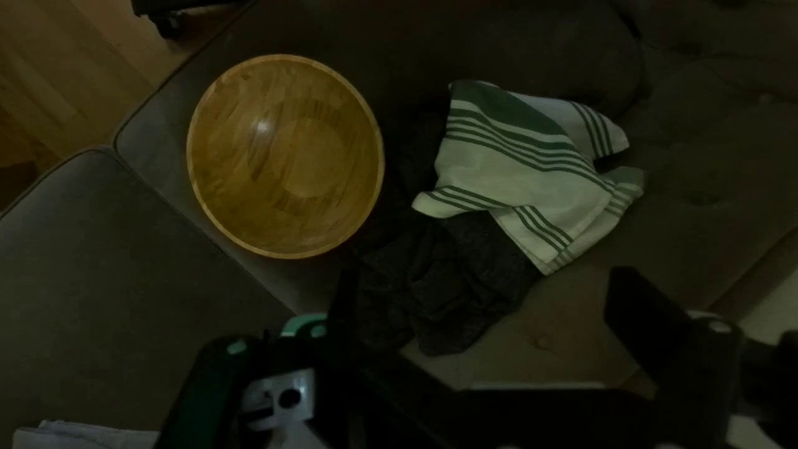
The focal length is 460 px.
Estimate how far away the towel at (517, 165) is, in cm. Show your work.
True span ≈ 29.8 cm
Edge pixels: (446, 130), (620, 217)
Span in the image = √((620 - 446)² + (217 - 130)²) = 195 px
Distance from the camera = focal length × true span / span in the image = 460 × 29.8 / 195 = 70.3 cm
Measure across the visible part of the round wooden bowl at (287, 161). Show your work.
True span ≈ 28.3 cm
Edge pixels: (285, 55), (285, 258)
Span in the image = 258 - 55 = 203 px
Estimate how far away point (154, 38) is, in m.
1.099
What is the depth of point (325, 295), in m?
0.800
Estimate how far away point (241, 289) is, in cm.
80.7
